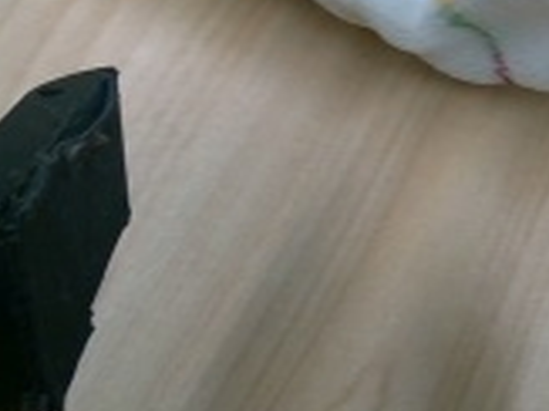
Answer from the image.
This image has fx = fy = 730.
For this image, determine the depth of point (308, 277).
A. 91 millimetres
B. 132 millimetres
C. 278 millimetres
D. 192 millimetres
B. 132 millimetres

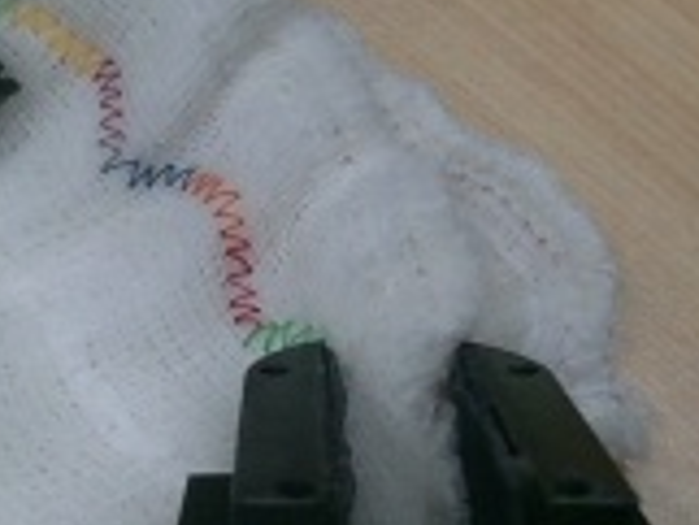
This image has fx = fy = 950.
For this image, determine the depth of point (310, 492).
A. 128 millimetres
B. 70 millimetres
B. 70 millimetres

